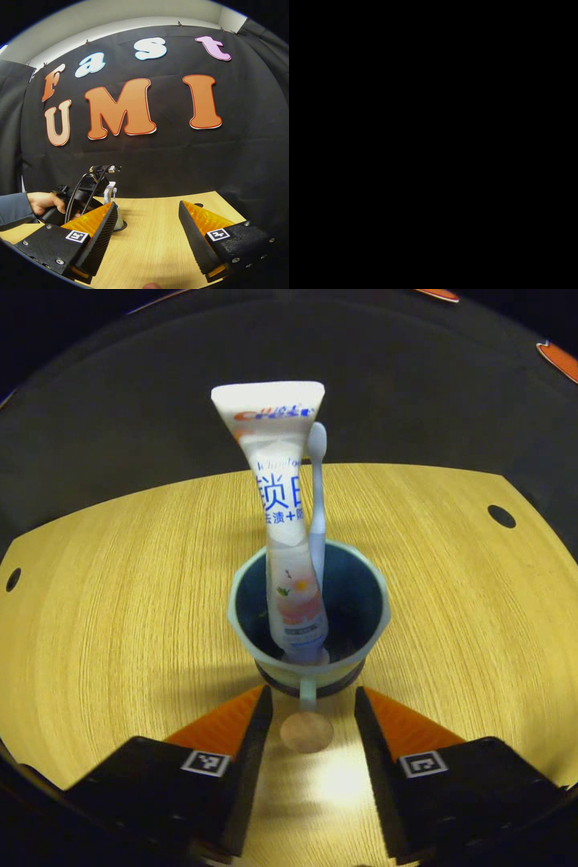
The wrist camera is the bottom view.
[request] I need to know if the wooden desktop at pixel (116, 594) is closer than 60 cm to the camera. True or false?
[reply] true
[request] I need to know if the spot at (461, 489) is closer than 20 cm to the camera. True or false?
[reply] false
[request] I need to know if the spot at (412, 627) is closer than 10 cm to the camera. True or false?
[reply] false
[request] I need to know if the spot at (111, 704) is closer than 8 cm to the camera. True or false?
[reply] false
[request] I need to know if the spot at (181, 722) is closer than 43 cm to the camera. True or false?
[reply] true
